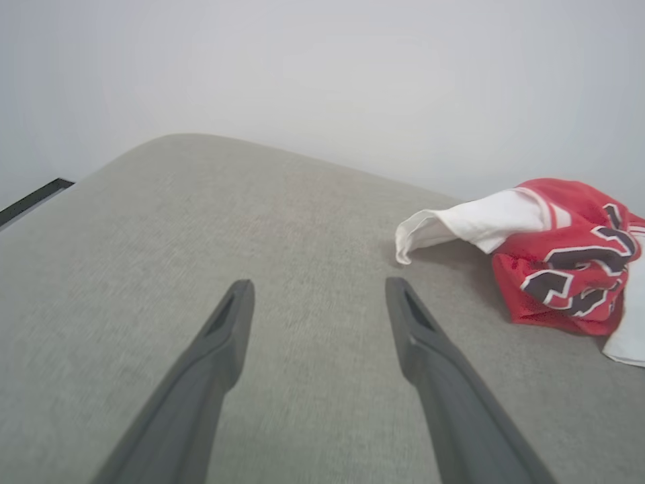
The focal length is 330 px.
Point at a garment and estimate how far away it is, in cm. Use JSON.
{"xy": [584, 256], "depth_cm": 23.3}
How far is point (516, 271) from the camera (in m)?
0.252
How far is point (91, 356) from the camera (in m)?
0.194
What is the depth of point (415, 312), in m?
0.089
